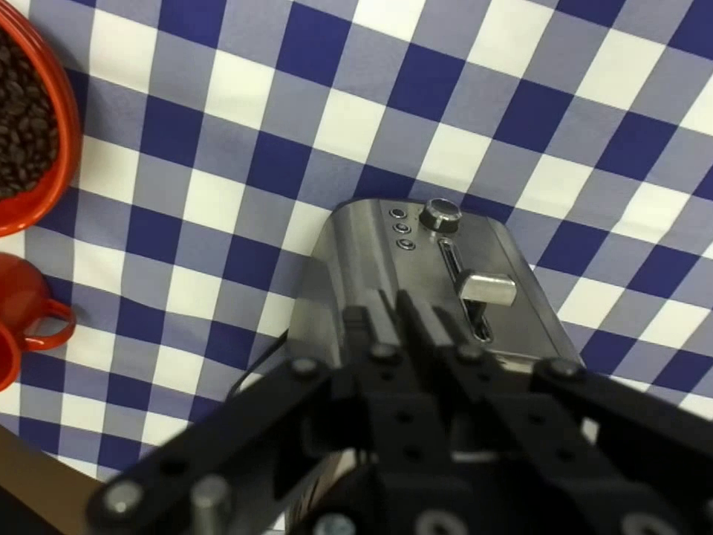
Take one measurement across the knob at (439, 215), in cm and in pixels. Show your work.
Real size ~ 2.4 cm
Edges: (424, 210), (458, 221)
Size in pixels = sqrt((458 - 424)**2 + (221 - 210)**2) = 36 px
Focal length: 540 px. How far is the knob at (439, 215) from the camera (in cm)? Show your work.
Depth = focal length * real size / size in pixels = 540 * 2.4 / 36 = 36.0 cm
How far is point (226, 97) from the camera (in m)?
0.39
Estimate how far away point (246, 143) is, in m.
0.40
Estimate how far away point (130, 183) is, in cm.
42.2
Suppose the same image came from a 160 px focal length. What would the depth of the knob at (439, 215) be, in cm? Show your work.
Depth = focal length * real size / size in pixels = 160 * 2.4 / 36 = 10.7 cm
